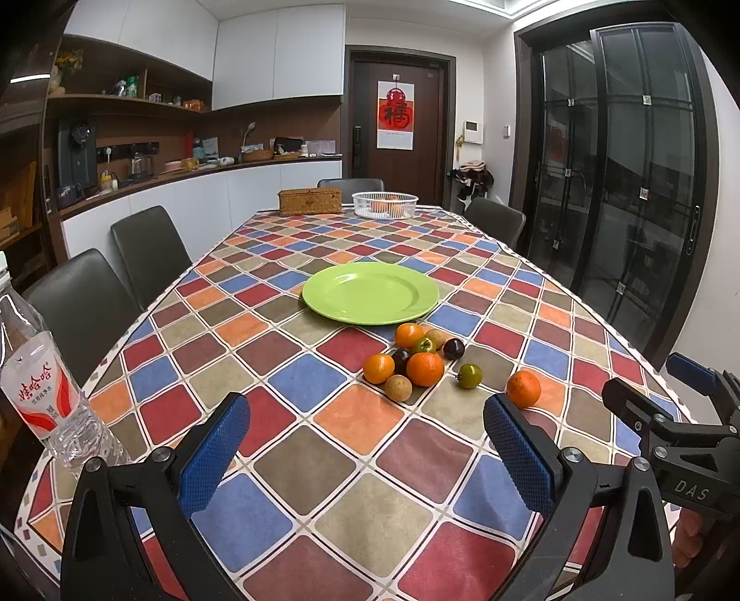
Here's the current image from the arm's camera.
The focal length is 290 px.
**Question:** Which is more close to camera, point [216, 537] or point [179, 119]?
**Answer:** Point [216, 537].

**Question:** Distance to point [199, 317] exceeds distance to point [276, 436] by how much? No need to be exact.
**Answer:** About 177 mm.

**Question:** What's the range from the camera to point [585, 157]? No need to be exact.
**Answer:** About 1111 mm.

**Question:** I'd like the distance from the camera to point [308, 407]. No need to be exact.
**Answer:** About 272 mm.

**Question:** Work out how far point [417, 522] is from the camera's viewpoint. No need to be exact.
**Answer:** About 171 mm.

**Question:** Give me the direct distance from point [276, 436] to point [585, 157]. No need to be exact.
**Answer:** About 1930 mm.

